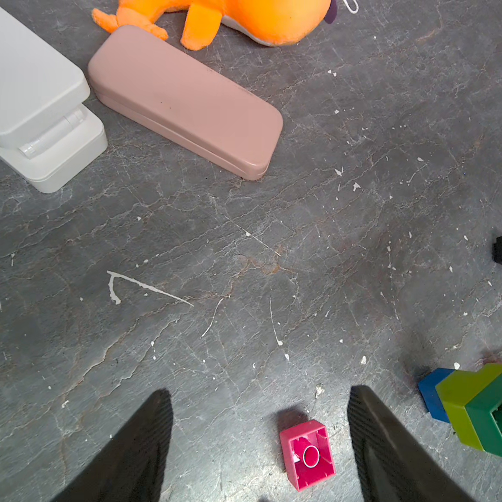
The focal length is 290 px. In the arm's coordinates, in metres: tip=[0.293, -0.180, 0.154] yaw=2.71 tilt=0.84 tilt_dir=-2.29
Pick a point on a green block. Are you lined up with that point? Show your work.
Green block: at (482, 409)
Going straight down, the gripper lands at: (207, 376)
Gap right in the picture ≈ 0.183 m
Gap up in the picture ≈ -0.020 m
Picture right, in the arm's axes = (cos(yaw), sin(yaw)) = (cos(2.71), sin(2.71)) = (-0.908, 0.418)
Picture up, in the arm's axes = (-sin(yaw), cos(yaw)) = (-0.418, -0.908)
Move = gap right × picture right + gap up × picture up = 0.183 × (-0.908, 0.418) + (-0.020) × (-0.418, -0.908) = (-0.158, 0.095) m
New position = tip + move = (0.293, -0.180) + (-0.158, 0.095) = (0.135, -0.085) m
Distance to move = √((-0.158)² + 0.095²) = 0.184 m
Lined up (within 0.02 m)? 0.184 ≥ 0.02, so no
